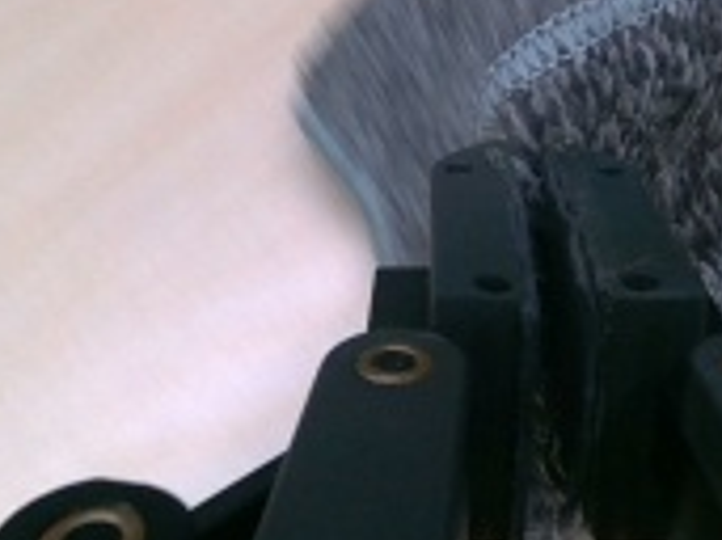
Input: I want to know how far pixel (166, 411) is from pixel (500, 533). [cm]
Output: 11 centimetres
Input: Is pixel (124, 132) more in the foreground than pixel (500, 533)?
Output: no
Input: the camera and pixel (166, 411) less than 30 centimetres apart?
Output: yes
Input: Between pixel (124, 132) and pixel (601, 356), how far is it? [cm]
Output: 16 centimetres
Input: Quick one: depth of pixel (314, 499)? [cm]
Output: 6 centimetres
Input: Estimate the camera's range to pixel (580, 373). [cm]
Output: 8 centimetres
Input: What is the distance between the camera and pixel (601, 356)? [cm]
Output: 8 centimetres
